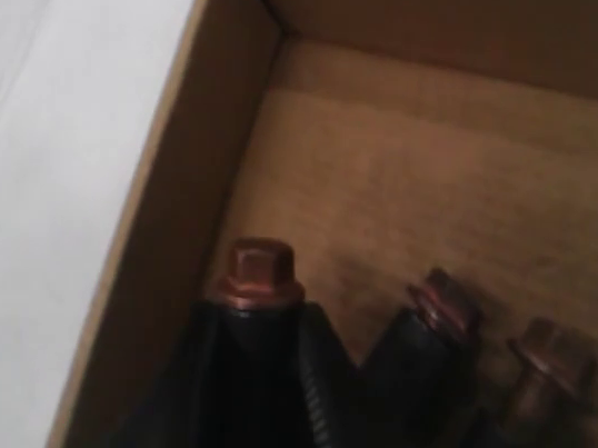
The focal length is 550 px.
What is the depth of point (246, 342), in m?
0.101
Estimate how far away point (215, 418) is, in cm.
10.3
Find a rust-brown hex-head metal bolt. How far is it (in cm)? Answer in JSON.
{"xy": [528, 415], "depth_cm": 12.8}
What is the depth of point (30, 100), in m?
0.238
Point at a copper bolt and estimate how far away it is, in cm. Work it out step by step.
Pixel: (258, 281)
Edges: (257, 238), (257, 308)
Span in the image = 308 - 238 = 70 px
Physical span ≈ 1.3 cm
Depth = focal length * physical span / span in the image = 550 * 1.3 / 70 = 10.2 cm
